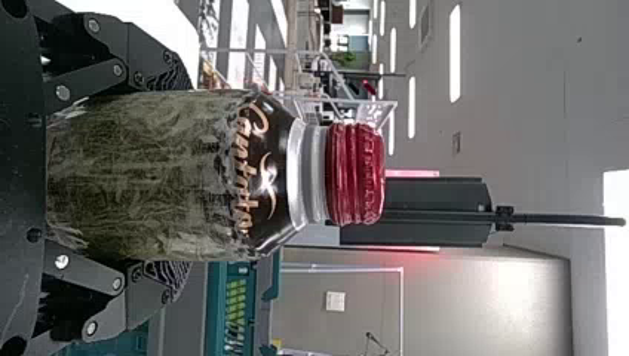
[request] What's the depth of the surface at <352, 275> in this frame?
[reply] 2.24 m
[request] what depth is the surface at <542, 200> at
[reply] 2.50 m
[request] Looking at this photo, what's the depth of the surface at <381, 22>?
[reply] 6.69 m
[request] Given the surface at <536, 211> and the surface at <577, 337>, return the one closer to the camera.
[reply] the surface at <577, 337>
